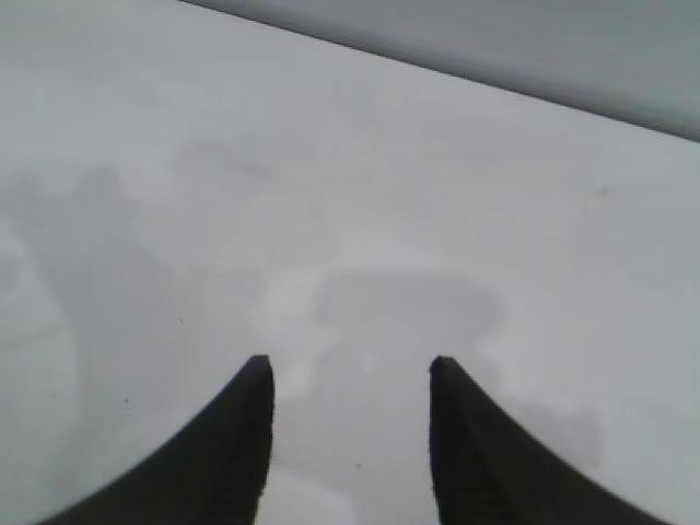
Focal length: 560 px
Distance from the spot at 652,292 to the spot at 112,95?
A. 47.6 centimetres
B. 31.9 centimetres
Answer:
B.
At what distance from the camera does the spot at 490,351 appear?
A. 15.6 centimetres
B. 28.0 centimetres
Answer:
B.
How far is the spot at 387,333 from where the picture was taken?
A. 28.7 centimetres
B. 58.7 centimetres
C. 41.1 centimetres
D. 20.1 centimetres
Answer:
A.
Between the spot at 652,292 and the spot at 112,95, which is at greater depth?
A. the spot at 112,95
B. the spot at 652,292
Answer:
A.
